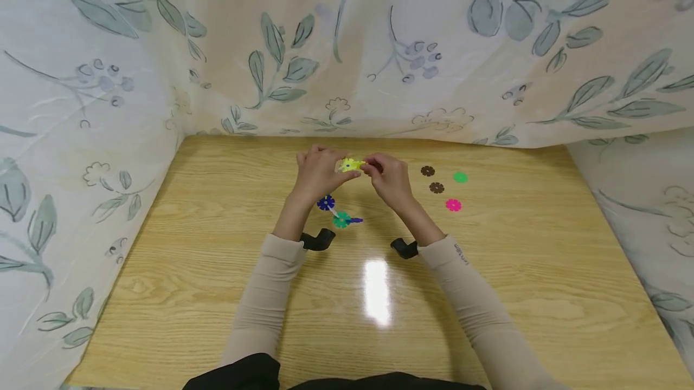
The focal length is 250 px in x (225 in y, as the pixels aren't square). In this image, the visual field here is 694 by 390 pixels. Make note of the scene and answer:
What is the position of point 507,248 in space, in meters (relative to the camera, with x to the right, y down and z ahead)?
(0.320, 0.117, 0.501)

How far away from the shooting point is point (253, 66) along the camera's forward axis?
465 millimetres

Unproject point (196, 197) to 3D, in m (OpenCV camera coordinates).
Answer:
(-0.332, 0.005, 0.566)

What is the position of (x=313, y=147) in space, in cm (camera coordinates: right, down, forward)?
(-5.5, -9.2, 44.4)

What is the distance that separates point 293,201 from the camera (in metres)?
0.38

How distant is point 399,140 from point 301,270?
43.0cm

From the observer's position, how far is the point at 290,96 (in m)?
0.48

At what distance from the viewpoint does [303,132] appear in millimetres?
620

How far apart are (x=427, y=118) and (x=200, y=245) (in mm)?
543

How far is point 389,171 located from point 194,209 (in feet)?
1.41

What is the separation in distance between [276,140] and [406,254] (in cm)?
46.8

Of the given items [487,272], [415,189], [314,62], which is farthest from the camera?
[415,189]

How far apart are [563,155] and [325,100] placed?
0.60m

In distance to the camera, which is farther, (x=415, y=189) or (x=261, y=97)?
(x=415, y=189)

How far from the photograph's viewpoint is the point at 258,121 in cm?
57.8

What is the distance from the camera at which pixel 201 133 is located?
0.68 m

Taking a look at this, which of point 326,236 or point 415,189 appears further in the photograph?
point 415,189

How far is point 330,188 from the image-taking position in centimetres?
40.7

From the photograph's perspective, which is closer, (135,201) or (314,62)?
(314,62)

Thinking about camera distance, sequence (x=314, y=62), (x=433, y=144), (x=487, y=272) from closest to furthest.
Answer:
(x=314, y=62), (x=487, y=272), (x=433, y=144)

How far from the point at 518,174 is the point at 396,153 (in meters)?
0.29

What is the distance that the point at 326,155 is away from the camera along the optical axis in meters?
0.39

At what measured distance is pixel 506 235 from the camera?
0.52 meters
